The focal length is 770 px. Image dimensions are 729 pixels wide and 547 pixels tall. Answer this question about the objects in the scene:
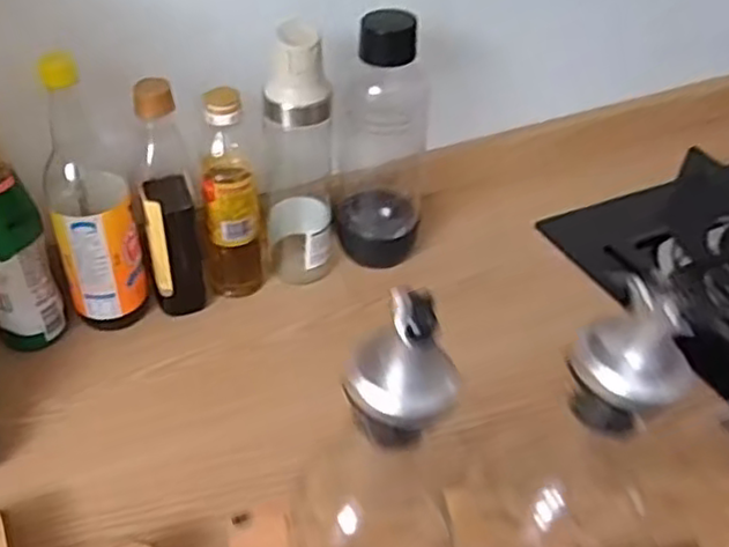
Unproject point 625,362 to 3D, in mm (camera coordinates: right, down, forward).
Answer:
(78, 27, 257)

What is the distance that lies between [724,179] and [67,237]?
70.7 cm

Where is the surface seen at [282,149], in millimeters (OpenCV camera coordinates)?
(-81, -119, 735)

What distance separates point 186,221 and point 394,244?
244 millimetres

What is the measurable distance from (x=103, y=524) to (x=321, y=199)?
0.38m

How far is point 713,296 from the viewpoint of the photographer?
0.82 m

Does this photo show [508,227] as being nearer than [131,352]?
No

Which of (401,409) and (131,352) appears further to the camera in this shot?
(131,352)

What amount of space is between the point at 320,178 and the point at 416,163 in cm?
9.6

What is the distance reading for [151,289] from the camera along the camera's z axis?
764 millimetres

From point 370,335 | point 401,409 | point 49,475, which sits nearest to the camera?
point 401,409

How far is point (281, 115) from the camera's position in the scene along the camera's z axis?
698mm

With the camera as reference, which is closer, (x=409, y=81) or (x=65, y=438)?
(x=65, y=438)

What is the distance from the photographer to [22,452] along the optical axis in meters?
0.63

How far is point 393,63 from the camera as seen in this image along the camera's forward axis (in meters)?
0.72

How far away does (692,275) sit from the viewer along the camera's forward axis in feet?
2.70

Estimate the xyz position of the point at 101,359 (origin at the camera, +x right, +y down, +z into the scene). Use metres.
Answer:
(-0.258, 0.084, 0.725)

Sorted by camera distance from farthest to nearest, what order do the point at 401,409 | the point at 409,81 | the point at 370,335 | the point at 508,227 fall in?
the point at 508,227 → the point at 370,335 → the point at 409,81 → the point at 401,409

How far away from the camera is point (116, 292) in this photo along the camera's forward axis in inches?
28.06

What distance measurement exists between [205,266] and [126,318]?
9.6 centimetres

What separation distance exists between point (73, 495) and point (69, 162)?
28.5cm

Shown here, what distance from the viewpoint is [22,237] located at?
64.1cm

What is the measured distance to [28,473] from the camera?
621 mm
